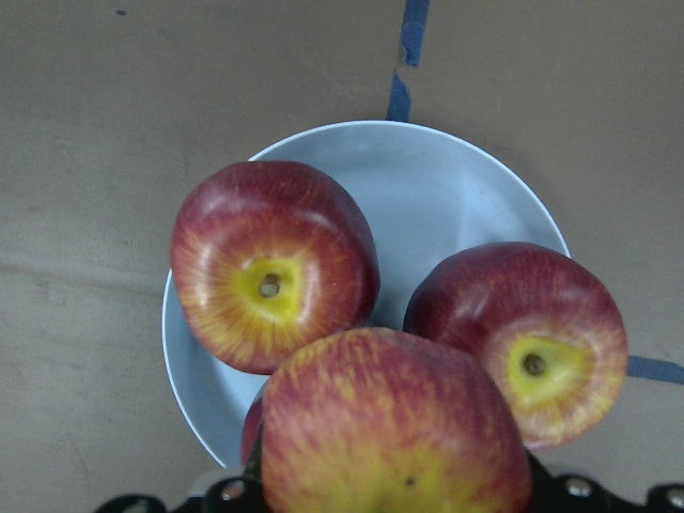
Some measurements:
In this image, the depth of the spot at pixel <215, 215> is roughly 6.3 inches.
In this image, the depth of the spot at pixel <664, 91> is roughly 8.6 inches.
In this image, the depth of the spot at pixel <304, 259> is roughly 6.3 inches.
In this image, the depth of the spot at pixel <79, 356> is roughly 9.5 inches.
In this image, the depth of the spot at pixel <119, 290> is roughly 9.3 inches.
